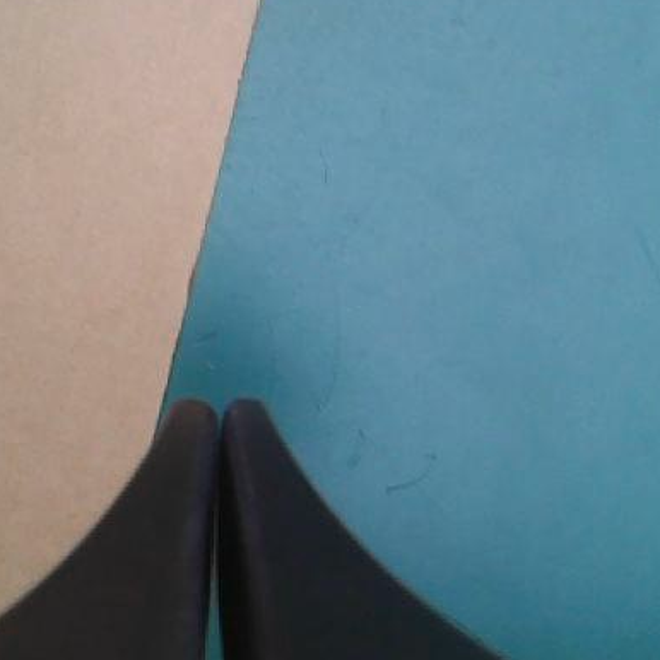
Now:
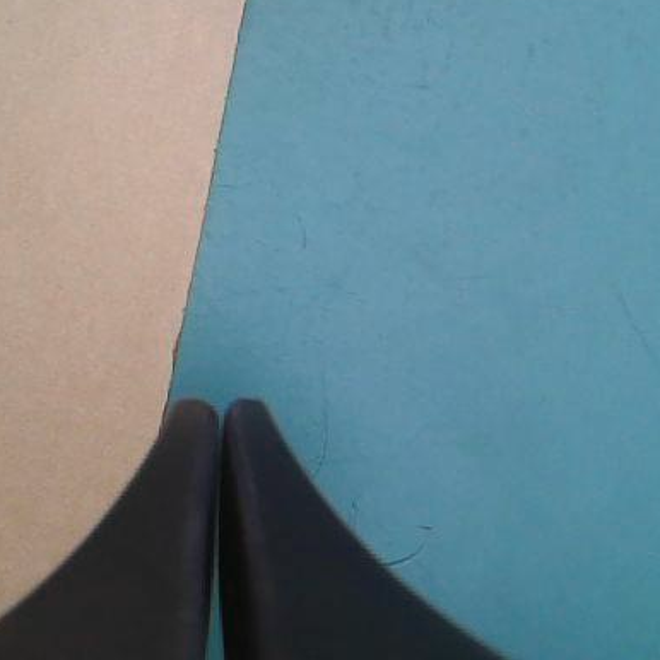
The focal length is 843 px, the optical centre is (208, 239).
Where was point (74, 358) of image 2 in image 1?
[89, 284]
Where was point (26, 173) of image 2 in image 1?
[46, 97]
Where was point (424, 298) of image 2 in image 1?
[444, 238]
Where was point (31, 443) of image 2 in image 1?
[45, 366]
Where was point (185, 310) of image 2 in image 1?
[202, 241]
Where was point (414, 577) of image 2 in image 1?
[418, 511]
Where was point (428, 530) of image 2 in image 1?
[434, 467]
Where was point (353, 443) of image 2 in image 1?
[364, 379]
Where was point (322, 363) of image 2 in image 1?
[337, 299]
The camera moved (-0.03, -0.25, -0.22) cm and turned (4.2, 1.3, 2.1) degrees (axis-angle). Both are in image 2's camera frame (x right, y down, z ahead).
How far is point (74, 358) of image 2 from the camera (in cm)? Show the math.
Match in image 1: (89, 284)
Lens distortion: small
Corrected for the turn = (89, 284) rotated by (-4.2, -1.3, -2.1) degrees = (71, 351)
Shift in y = 351 − 358 = -7 px, too small to triangulate
Depth ≈ 29.8 cm
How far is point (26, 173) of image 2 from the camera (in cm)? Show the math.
Match in image 1: (46, 97)
Lens distortion: small
Corrected for the turn = (46, 97) rotated by (-4.2, -1.3, -2.1) degrees = (24, 166)
Shift in y = 166 − 173 = -7 px, too small to triangulate
Depth ≈ 31.0 cm
